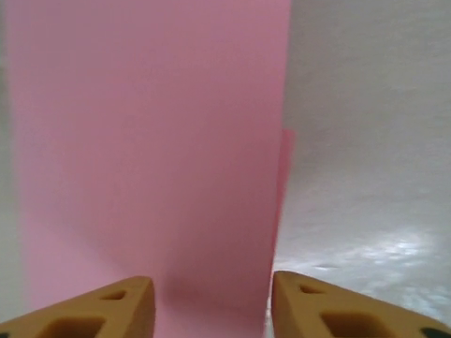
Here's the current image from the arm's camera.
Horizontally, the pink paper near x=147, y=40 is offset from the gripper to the left.
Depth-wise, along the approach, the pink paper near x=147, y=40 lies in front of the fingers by 42 mm.
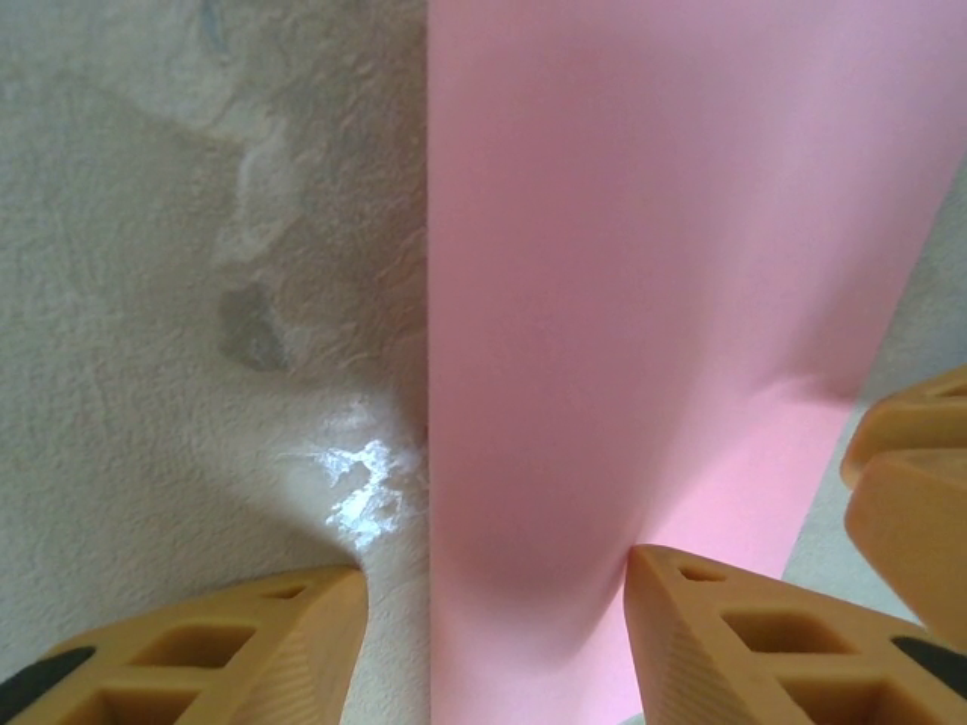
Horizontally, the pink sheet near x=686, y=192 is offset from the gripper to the right.
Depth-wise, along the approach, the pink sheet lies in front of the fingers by 9 mm.
